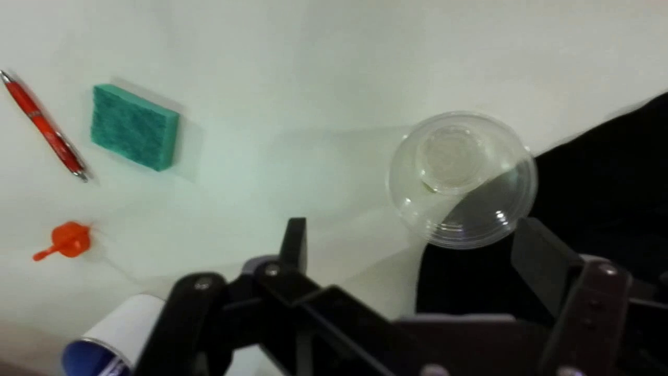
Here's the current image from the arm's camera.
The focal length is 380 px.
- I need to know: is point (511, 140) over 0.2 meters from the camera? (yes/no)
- Yes.
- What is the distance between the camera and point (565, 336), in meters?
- 0.080 meters.
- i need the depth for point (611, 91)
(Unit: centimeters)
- 29.2 centimeters.
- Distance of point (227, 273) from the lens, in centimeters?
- 44.0 centimeters.
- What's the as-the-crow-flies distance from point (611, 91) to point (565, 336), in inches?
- 11.3 inches.
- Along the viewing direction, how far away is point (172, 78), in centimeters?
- 36.8 centimeters.
